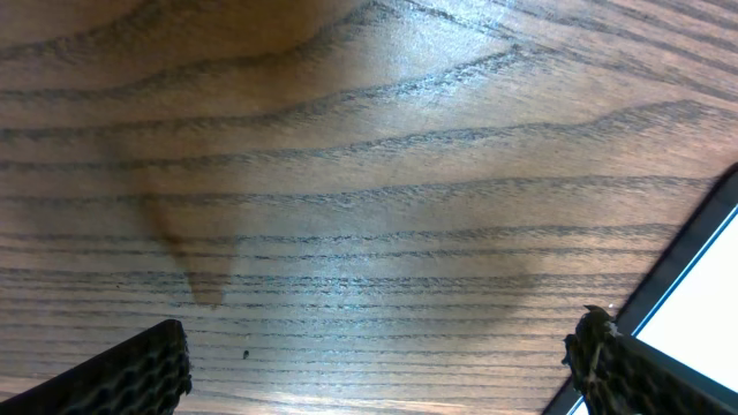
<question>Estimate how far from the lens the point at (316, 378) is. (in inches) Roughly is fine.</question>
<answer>5 inches</answer>
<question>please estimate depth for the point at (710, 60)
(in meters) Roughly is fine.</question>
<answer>0.09 meters</answer>
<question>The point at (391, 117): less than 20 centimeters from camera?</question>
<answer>yes</answer>
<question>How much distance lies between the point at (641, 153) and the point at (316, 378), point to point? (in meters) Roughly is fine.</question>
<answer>0.12 meters</answer>
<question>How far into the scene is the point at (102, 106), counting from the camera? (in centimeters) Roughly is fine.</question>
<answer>8 centimeters</answer>
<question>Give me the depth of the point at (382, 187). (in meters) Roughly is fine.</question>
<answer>0.10 meters</answer>
